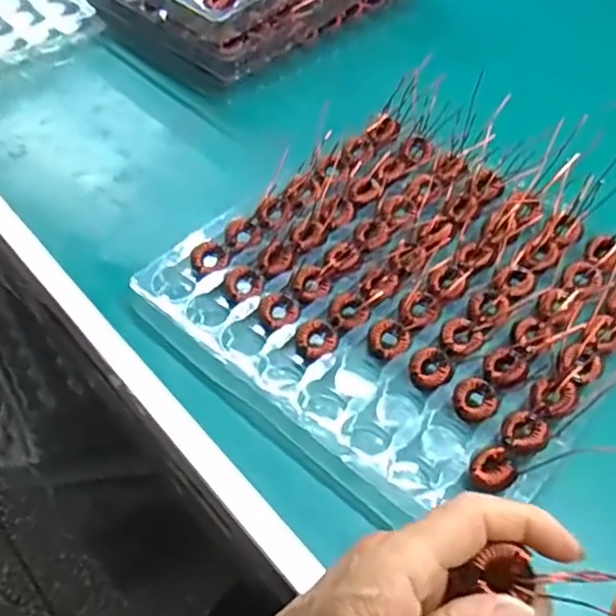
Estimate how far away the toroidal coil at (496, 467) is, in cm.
38.3
